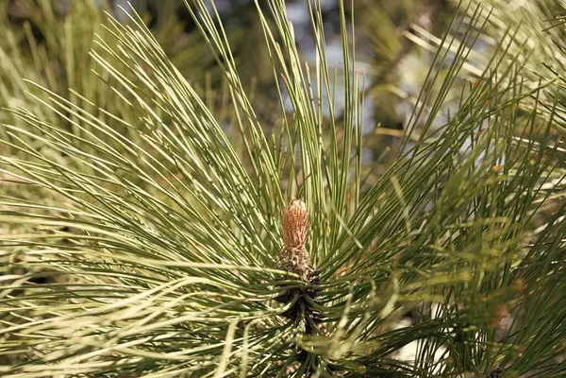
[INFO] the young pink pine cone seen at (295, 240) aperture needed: 1.2 cm
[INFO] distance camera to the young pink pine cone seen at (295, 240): 53.7 cm
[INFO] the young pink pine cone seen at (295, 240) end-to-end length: 3.9 cm
